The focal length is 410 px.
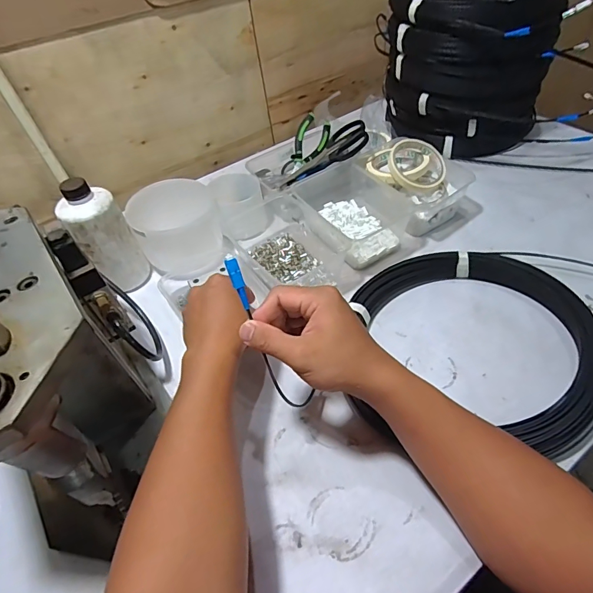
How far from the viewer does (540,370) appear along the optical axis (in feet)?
1.434

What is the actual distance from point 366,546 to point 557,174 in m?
0.679

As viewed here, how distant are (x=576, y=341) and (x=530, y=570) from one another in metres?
0.262

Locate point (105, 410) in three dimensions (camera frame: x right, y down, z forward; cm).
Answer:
(-19.0, 11.4, 41.8)

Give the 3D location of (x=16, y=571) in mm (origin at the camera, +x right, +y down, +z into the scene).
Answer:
(-256, 253, 385)

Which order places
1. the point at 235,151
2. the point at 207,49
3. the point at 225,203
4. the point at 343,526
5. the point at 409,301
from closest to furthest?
1. the point at 343,526
2. the point at 409,301
3. the point at 225,203
4. the point at 207,49
5. the point at 235,151

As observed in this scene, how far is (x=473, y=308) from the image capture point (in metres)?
0.515

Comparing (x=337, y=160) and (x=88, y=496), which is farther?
(x=337, y=160)

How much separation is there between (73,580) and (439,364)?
0.424 meters

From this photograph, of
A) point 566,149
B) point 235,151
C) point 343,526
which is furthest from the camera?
point 235,151

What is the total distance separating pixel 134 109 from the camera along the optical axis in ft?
2.629

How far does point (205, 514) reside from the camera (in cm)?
28.2

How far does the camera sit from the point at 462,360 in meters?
0.469

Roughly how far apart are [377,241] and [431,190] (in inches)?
4.57

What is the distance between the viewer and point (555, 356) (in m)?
0.444

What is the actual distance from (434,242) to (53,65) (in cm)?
67.0

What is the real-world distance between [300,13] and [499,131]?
1.624ft

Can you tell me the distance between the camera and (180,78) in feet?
2.676

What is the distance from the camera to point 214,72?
843 mm

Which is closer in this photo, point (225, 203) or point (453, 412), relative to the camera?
point (453, 412)

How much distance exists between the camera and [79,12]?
0.677 meters

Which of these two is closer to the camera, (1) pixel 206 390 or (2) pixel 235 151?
(1) pixel 206 390

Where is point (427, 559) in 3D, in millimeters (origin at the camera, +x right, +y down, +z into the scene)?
(114, 228, 337)
